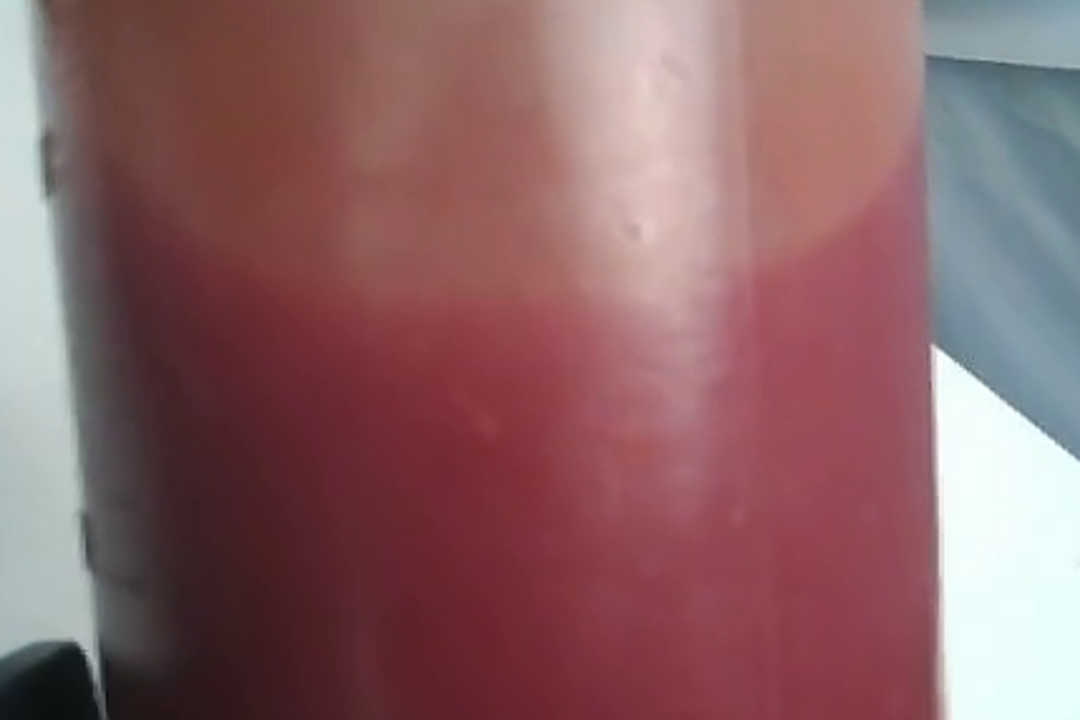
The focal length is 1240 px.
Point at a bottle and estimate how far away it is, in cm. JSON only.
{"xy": [487, 217], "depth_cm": 7.2}
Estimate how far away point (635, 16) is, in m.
0.07
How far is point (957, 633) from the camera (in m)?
0.32
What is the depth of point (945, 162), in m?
1.04
